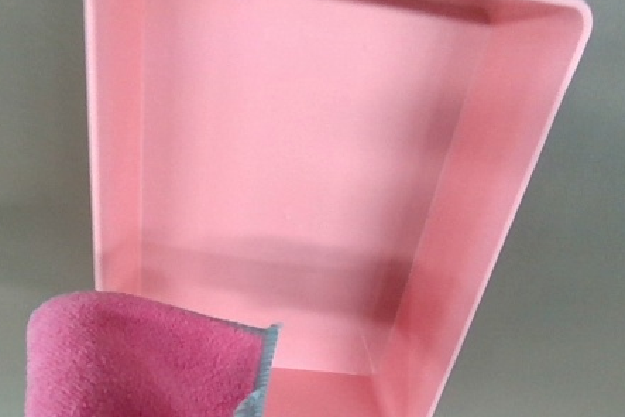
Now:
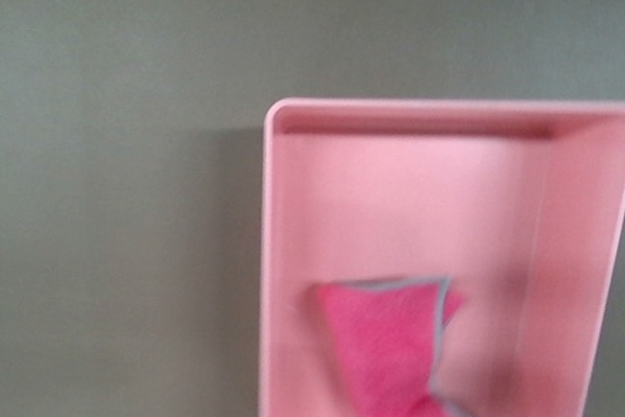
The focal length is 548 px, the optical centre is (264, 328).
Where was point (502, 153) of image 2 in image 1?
[431, 30]
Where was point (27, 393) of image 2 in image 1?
out of view
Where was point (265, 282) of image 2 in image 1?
[97, 177]
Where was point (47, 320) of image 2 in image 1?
out of view
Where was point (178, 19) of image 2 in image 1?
out of view
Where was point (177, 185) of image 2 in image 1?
[7, 18]
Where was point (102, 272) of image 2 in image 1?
out of view
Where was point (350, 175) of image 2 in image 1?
[237, 35]
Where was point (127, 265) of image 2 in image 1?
out of view
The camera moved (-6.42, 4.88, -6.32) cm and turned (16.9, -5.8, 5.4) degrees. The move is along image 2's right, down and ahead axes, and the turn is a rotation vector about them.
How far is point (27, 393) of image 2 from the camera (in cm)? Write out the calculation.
Match in image 1: out of view, so can't triangulate
Estimated depth: about 52.2 cm
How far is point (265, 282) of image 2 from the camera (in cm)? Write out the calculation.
Match in image 1: (97, 177)
Lens distortion: small
Without the rotation = (97, 177) rotated by (-16.9, 5.8, -5.4) degrees = (155, 357)
Shift in x = 155 - 265 = -110 px
Pixels from centre = 155 - 264 = -109 px
Depth = (focal length * move right - pixels from centre * move ahead) / shift = (548 * (-6.42) - (-109) * (-6.32)) / (-110) = (-3518.16 - 688.88) / (-110) = -4207.04 / (-110) = 38.2 cm
